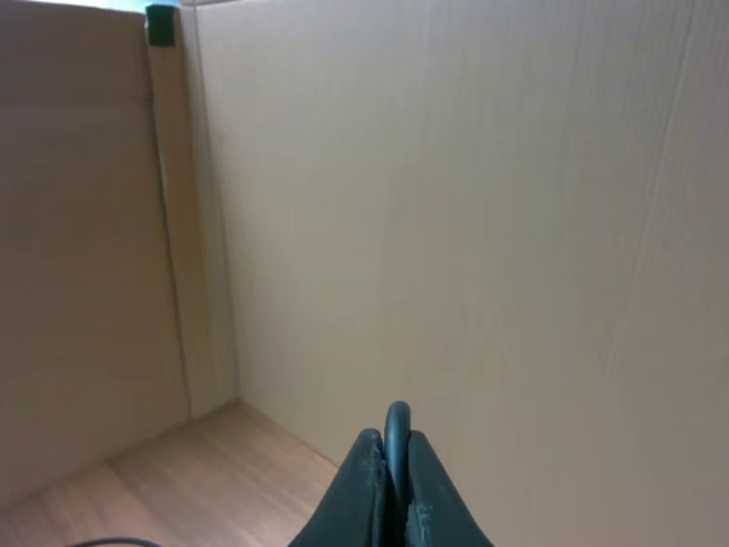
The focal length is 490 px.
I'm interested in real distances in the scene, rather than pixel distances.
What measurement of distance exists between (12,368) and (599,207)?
2.821 feet

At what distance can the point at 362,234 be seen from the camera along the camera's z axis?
69.9 centimetres

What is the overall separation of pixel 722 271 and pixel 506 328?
0.226m

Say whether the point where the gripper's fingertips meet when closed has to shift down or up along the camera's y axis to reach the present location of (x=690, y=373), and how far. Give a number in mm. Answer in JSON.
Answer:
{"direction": "down", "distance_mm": 57}

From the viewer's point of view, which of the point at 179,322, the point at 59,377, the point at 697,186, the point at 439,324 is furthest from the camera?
the point at 179,322

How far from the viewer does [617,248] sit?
1.496 feet

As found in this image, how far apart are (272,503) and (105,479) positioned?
11.95 inches

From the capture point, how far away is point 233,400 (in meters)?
1.085

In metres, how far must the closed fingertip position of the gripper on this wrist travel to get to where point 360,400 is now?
0.711

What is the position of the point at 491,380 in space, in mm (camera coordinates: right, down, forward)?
(156, 131, 596)

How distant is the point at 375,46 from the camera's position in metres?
0.602

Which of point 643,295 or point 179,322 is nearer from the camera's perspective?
point 643,295

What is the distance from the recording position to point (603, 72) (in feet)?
1.410

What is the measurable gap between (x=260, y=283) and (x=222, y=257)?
0.394ft

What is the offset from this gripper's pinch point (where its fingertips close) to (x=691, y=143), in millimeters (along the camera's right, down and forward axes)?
(269, -144, 300)

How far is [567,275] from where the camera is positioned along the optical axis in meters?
0.498

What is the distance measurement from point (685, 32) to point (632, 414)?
0.352 meters

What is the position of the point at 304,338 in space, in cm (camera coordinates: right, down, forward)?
(-10.2, 11.1, 85.8)

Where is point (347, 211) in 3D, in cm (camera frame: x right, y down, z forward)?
(-2.4, -8.8, 71.1)

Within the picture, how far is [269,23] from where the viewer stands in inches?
28.61

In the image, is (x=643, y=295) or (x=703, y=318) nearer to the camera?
(x=703, y=318)

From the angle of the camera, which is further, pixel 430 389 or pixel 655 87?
pixel 430 389

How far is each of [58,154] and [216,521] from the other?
615mm

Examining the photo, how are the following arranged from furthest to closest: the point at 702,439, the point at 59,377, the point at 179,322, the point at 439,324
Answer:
the point at 179,322 > the point at 59,377 > the point at 439,324 > the point at 702,439

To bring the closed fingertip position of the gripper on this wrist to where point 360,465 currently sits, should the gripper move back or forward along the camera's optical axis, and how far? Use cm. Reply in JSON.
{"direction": "back", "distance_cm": 1.9}

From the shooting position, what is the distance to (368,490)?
0.068 metres

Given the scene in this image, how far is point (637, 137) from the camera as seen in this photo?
422 mm
